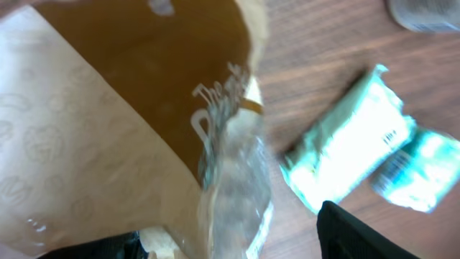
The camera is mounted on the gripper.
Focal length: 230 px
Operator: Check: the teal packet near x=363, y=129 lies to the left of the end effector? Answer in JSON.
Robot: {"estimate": false}
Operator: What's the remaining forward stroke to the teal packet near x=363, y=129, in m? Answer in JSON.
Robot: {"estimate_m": 0.095}
